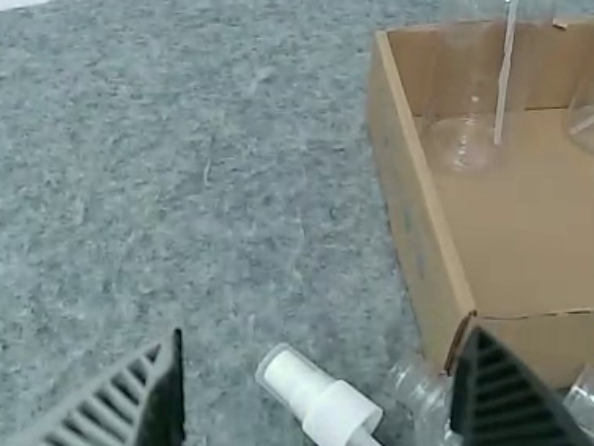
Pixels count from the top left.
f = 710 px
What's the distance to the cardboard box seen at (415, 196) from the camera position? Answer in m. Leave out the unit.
0.259
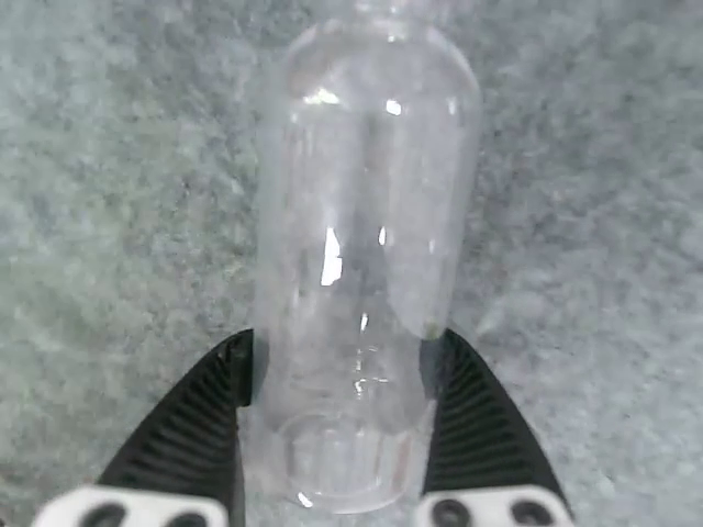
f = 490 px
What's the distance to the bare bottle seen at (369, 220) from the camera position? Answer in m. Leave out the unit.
0.118
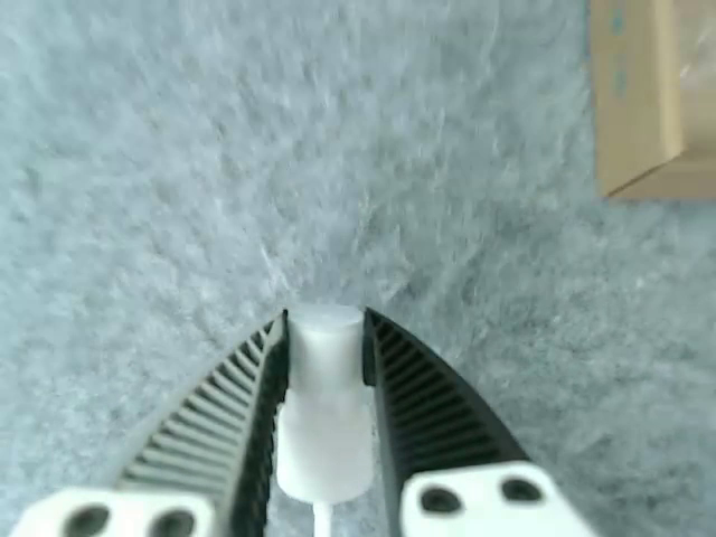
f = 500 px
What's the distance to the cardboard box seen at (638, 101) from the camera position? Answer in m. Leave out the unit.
0.171
